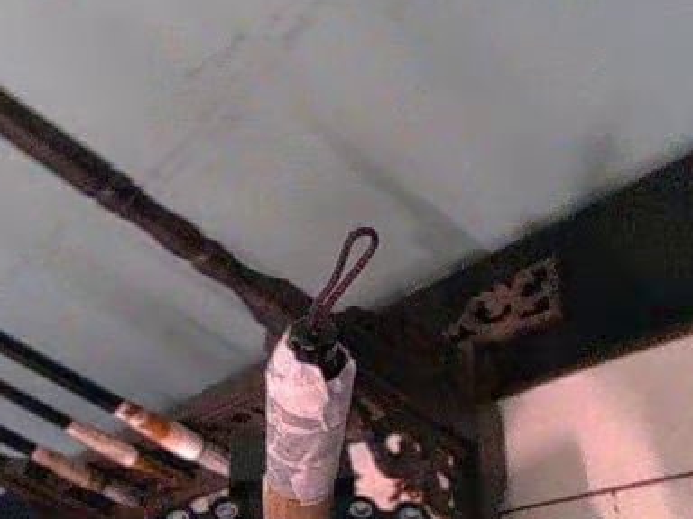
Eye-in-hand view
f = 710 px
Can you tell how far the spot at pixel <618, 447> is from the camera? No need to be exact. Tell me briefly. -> Somewhere near 29 cm.
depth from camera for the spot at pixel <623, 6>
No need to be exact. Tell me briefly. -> Roughly 30 cm.
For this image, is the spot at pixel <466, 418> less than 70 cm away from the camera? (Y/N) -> Y
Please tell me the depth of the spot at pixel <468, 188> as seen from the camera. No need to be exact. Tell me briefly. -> About 38 cm.
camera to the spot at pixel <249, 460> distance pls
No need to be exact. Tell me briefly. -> The camera is 16 cm from the spot at pixel <249, 460>.
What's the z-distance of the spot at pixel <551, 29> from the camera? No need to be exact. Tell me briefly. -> The depth is 31 cm.
